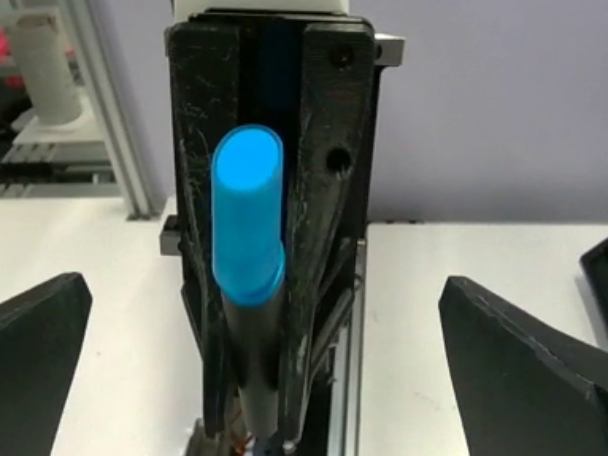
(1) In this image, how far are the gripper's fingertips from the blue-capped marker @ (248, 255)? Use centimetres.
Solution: 1.2 centimetres
